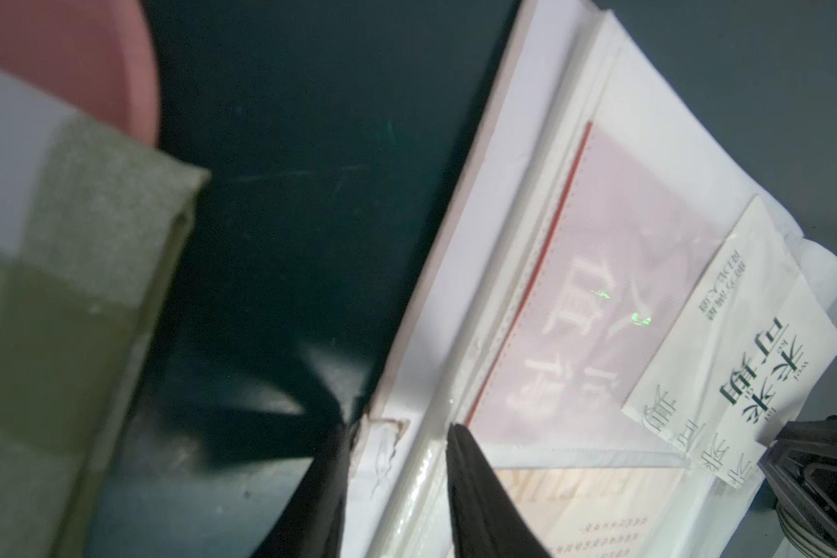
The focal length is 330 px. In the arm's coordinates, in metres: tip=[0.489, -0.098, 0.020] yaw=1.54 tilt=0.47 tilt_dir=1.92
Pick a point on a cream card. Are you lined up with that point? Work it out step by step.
Cream card: pixel (595, 507)
Going straight down, the gripper lands at: (399, 443)
Offset right in the image ≈ 0.096 m
Offset up in the image ≈ -0.069 m
Image right, in the arm's axes = (cos(yaw), sin(yaw)) = (cos(1.54), sin(1.54)) = (0.031, 1.000)
Image up, in the arm's axes = (-sin(yaw), cos(yaw)) = (-1.000, 0.031)
Move = offset right × image right + offset up × image up = 0.096 × (0.031, 1.000) + (-0.069) × (-1.000, 0.031) = (0.072, 0.094) m
Goal = tip + move = (0.489, -0.098) + (0.072, 0.094) = (0.561, -0.004) m
Length of the move = √(0.072² + 0.094²) = 0.118 m
Lined up (within 0.02 m)? 0.118 ≥ 0.02, so no
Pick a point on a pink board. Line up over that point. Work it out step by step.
Pink board: pixel (61, 51)
Going straight down, the gripper lands at: (399, 443)
Offset right in the image ≈ -0.055 m
Offset up in the image ≈ 0.090 m
Image right, in the arm's axes = (cos(yaw), sin(yaw)) = (cos(1.54), sin(1.54)) = (0.031, 1.000)
Image up, in the arm's axes = (-sin(yaw), cos(yaw)) = (-1.000, 0.031)
Move = offset right × image right + offset up × image up = -0.055 × (0.031, 1.000) + 0.090 × (-1.000, 0.031) = (-0.092, -0.052) m
Goal = tip + move = (0.489, -0.098) + (-0.092, -0.052) = (0.397, -0.150) m
Length of the move = √((-0.092)² + (-0.052)²) = 0.106 m
Lined up before the move (within 0.02 m)? 0.106 ≥ 0.02, so no
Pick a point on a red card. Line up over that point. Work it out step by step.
Red card: pixel (621, 279)
Going straight down, the gripper lands at: (399, 443)
Offset right in the image ≈ 0.085 m
Offset up in the image ≈ 0.037 m
Image right, in the arm's axes = (cos(yaw), sin(yaw)) = (cos(1.54), sin(1.54)) = (0.031, 1.000)
Image up, in the arm's axes = (-sin(yaw), cos(yaw)) = (-1.000, 0.031)
Move = offset right × image right + offset up × image up = 0.085 × (0.031, 1.000) + 0.037 × (-1.000, 0.031) = (-0.034, 0.086) m
Goal = tip + move = (0.489, -0.098) + (-0.034, 0.086) = (0.455, -0.012) m
Length of the move = √((-0.034)² + 0.086²) = 0.092 m
Lined up before the move (within 0.02 m)? 0.092 ≥ 0.02, so no
